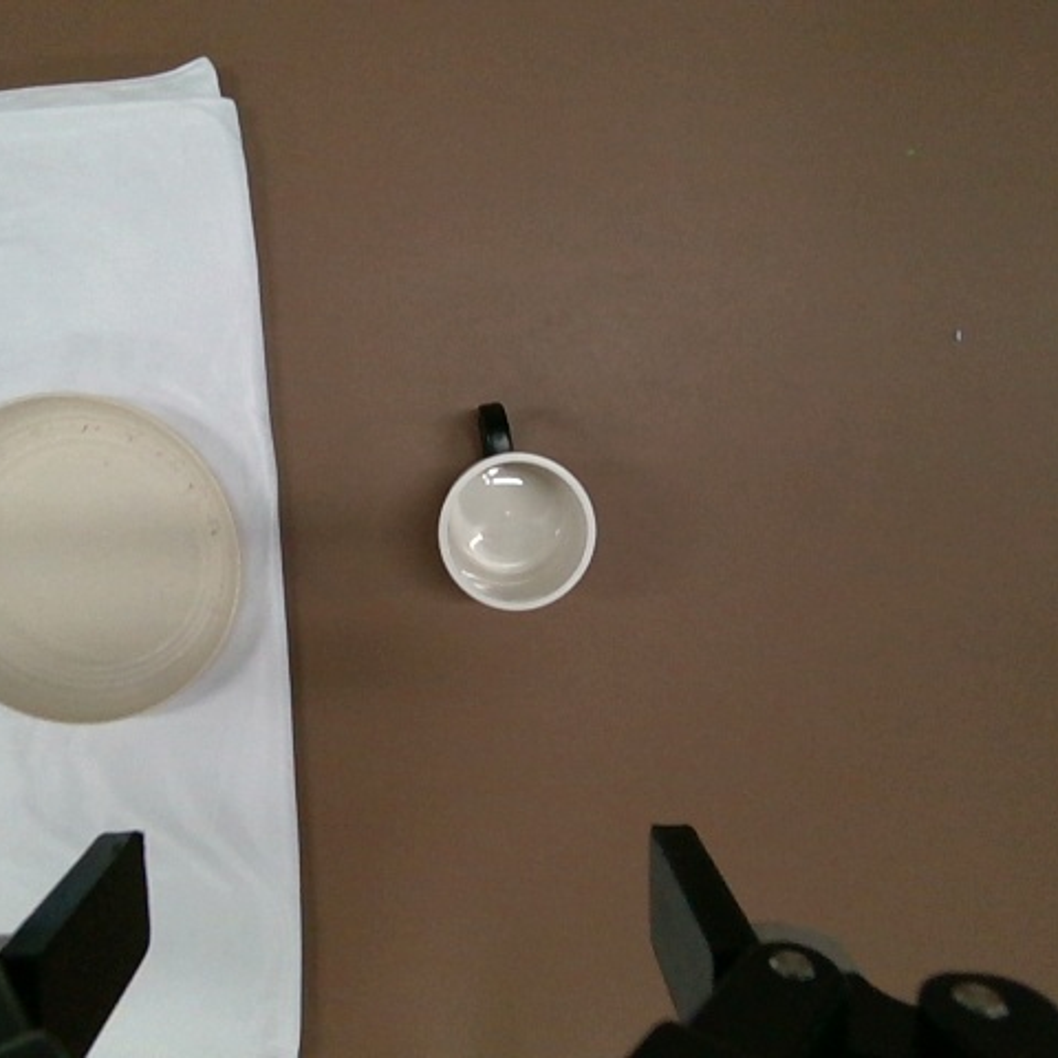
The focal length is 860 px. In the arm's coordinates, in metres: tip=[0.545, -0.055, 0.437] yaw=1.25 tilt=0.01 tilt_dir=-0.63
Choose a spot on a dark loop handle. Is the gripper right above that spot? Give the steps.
Dark loop handle: pixel (497, 439)
Where the gripper would land: (436, 536)
Gap right in the image ≈ 0.041 m
Gap up in the image ≈ 0.068 m
Image right, in the arm's axes = (cos(yaw), sin(yaw)) = (cos(1.25), sin(1.25)) = (0.315, 0.949)
Image up, in the arm's axes = (-sin(yaw), cos(yaw)) = (-0.949, 0.315)
Move = gap right · image right + gap up · image up = 0.041 · (0.315, 0.949) + 0.068 · (-0.949, 0.315) = (-0.052, 0.060) m
New position = tip + move = (0.545, -0.055) + (-0.052, 0.060) = (0.493, 0.005) m
Length of the move = √((-0.052)² + 0.060²) = 0.079 m
Lined up (within 0.02 m)? 0.079 ≥ 0.02, so no
